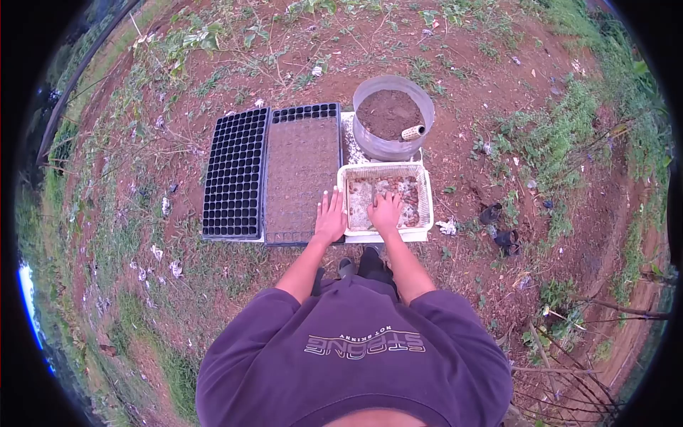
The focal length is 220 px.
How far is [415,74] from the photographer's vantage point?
1487 millimetres

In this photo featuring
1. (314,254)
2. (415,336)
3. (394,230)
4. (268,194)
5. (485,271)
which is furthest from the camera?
(485,271)

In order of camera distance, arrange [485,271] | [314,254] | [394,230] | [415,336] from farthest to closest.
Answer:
[485,271] > [394,230] > [314,254] > [415,336]

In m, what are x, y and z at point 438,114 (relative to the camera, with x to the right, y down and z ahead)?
(0.713, -0.810, 1.516)

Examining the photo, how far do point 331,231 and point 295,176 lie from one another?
257 mm

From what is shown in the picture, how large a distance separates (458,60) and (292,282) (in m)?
2.30

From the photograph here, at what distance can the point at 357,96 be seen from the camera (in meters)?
0.58

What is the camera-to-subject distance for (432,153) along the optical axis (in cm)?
150.3

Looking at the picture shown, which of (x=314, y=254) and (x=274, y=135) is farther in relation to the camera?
(x=274, y=135)

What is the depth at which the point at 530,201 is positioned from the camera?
1.30 meters

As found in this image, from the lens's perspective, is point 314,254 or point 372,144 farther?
point 372,144

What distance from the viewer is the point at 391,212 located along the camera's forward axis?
1.990 feet

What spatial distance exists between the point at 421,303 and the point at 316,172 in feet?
1.75

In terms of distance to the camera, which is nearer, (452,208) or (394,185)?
(394,185)

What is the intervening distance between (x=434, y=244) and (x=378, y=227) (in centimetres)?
94.6

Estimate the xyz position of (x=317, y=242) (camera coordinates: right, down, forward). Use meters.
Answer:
(-0.083, 0.069, 0.550)

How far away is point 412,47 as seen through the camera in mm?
1623

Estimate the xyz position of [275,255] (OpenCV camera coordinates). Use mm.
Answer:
(-535, 291, 1479)

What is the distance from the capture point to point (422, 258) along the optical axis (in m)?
1.38

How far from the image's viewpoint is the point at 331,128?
0.74 meters

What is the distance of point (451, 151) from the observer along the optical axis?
1.50m

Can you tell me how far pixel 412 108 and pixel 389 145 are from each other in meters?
0.17

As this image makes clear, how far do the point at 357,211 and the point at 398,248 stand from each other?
0.25 metres
